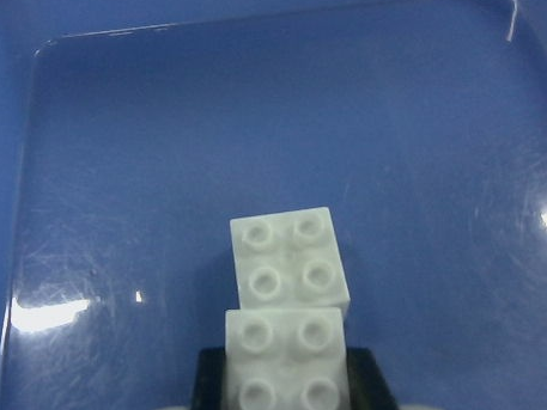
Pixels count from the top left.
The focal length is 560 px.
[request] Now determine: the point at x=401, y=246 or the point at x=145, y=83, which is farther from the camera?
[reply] point at x=145, y=83
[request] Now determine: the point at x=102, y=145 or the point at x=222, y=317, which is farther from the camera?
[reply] point at x=102, y=145
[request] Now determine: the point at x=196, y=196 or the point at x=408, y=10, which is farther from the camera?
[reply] point at x=408, y=10
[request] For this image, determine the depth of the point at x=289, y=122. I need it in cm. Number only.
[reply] 22.1
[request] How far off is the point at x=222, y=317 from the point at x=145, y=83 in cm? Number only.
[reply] 10.8
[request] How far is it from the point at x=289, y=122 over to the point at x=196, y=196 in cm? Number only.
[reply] 4.9
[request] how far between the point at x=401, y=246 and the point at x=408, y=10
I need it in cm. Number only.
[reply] 11.9
